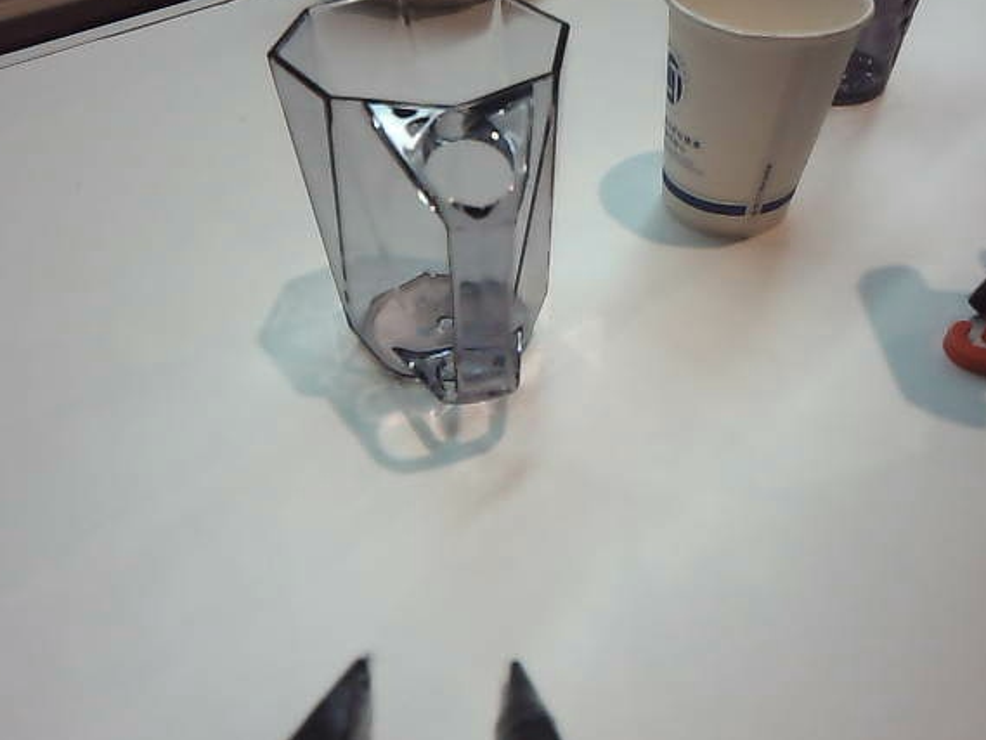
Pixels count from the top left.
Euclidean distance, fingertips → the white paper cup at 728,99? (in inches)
9.5 inches.
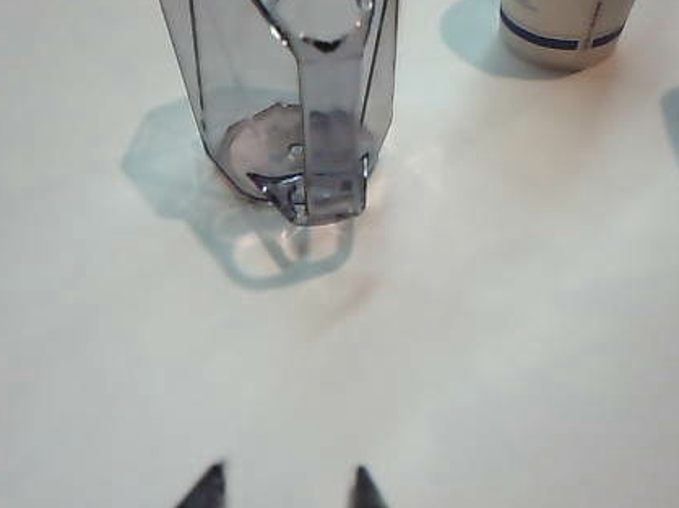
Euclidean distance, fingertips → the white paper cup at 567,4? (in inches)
9.8 inches.
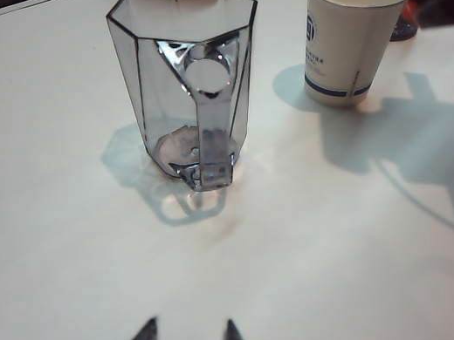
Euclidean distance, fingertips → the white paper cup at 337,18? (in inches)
9.3 inches.
